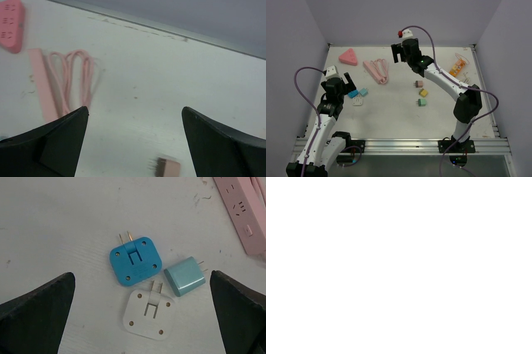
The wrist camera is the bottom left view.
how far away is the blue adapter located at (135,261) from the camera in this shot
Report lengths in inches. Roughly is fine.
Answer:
12 in
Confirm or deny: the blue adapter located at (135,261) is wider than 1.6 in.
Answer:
Yes
